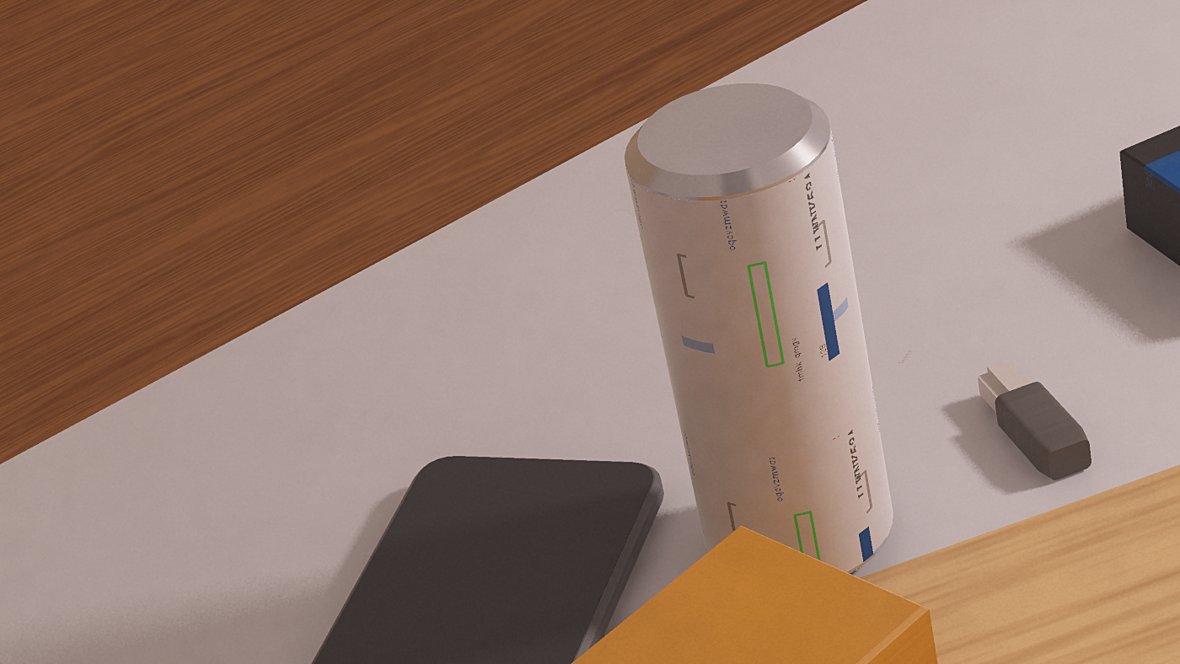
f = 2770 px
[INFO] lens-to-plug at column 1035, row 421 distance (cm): 78.2
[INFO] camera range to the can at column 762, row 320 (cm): 70.3
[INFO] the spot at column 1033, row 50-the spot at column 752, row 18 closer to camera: spot at column 1033, row 50
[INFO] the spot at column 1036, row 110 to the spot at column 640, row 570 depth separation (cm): 16.7
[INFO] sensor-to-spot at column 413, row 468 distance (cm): 84.2
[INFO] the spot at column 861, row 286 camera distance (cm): 87.8
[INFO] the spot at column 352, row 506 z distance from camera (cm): 83.1
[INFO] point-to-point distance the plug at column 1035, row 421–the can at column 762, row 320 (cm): 11.7
